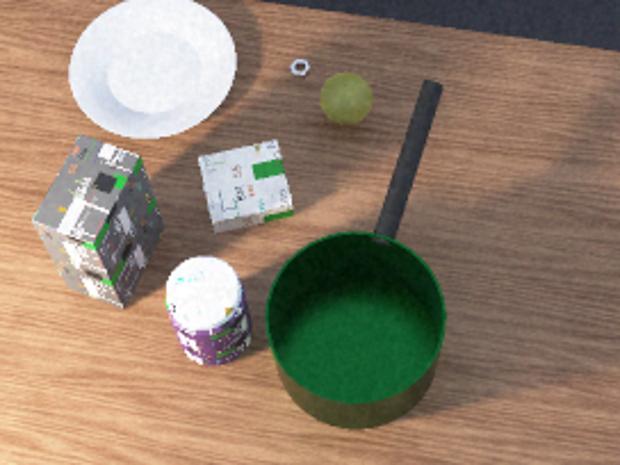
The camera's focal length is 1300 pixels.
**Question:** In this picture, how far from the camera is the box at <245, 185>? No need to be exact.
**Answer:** approximately 1.4 m

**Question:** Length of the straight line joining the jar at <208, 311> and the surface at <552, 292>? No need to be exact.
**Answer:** approximately 0.4 m

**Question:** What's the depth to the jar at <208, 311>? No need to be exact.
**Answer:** approximately 1.2 m

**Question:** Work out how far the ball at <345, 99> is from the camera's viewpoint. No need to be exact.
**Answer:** approximately 1.4 m

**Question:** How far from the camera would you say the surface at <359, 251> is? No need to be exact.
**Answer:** approximately 1.3 m

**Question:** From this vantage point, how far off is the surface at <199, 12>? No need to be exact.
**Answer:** approximately 1.5 m

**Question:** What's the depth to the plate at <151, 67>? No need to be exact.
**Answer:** approximately 1.5 m

